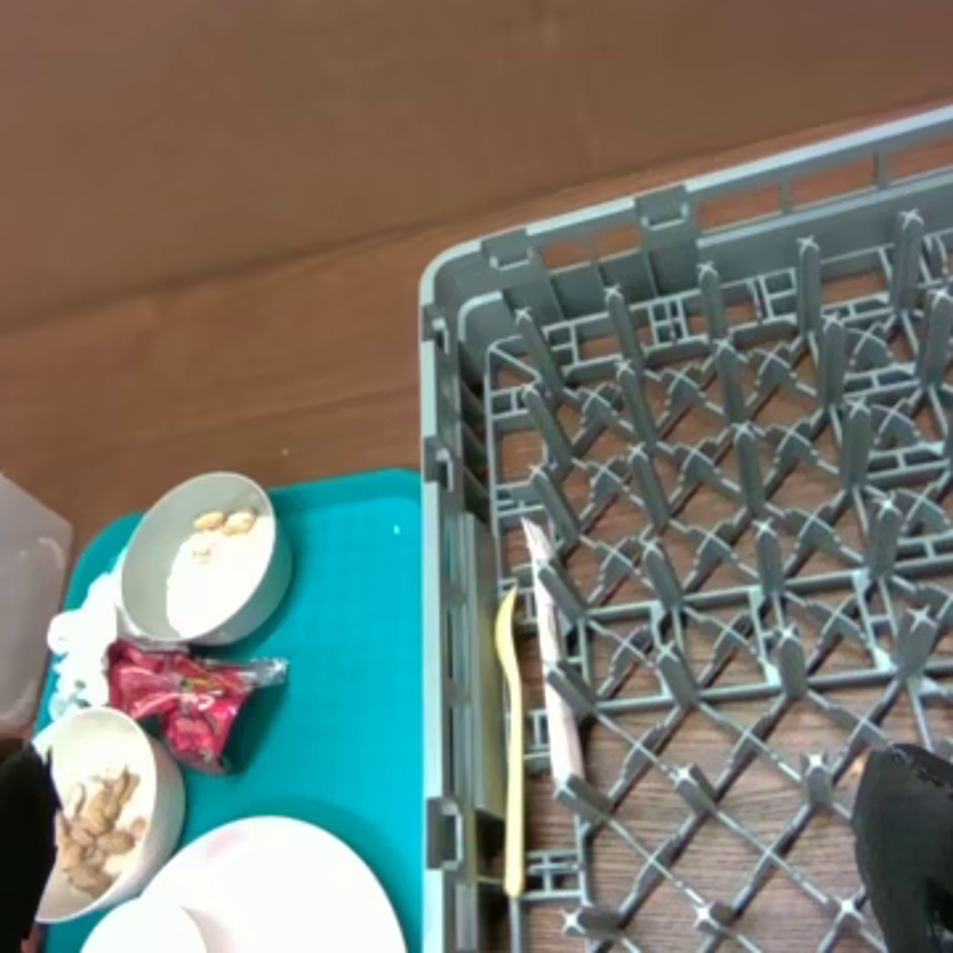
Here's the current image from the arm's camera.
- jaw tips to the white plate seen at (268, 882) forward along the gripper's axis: 0.27 m
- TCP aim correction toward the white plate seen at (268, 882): Left by 0.10 m / down by 0.34 m
